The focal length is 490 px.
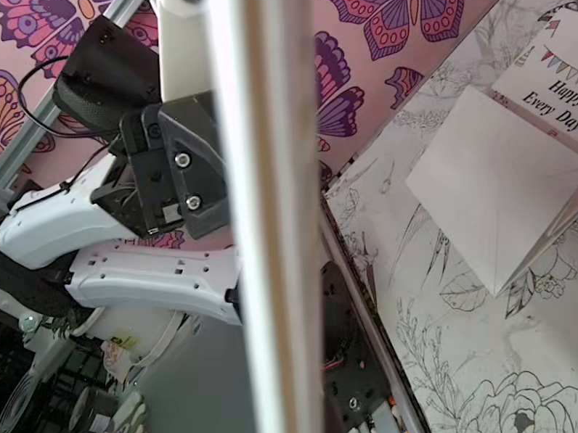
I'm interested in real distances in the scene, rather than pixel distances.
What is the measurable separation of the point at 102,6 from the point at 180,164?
1.682 feet

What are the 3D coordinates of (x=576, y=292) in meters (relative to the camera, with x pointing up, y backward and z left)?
(-0.056, -0.403, -0.235)

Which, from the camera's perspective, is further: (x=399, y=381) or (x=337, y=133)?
(x=337, y=133)

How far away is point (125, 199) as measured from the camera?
1.259 feet

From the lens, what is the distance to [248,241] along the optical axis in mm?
64

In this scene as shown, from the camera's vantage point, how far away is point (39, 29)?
64.8cm

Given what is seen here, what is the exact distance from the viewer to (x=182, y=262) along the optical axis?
0.526 meters

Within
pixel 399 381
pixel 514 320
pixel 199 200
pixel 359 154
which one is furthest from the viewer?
pixel 359 154

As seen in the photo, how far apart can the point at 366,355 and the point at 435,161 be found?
0.743ft

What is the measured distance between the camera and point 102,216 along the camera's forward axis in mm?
416

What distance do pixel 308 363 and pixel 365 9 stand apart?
0.724 m

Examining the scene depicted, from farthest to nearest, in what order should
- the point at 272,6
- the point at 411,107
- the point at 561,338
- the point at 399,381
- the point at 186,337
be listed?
the point at 186,337 → the point at 411,107 → the point at 399,381 → the point at 561,338 → the point at 272,6

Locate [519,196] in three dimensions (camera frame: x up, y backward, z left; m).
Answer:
(0.020, -0.463, -0.221)

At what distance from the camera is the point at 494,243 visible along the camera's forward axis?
47.5cm

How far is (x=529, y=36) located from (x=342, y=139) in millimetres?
327

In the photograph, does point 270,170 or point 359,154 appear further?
point 359,154

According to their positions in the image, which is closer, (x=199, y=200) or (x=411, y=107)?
(x=199, y=200)

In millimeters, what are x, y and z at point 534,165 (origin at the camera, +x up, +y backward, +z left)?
(48, -459, -235)

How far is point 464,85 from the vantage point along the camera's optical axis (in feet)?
2.072

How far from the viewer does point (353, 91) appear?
0.775 m

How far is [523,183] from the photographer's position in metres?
0.462

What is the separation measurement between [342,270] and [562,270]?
0.282 m

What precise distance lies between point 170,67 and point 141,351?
0.771 meters
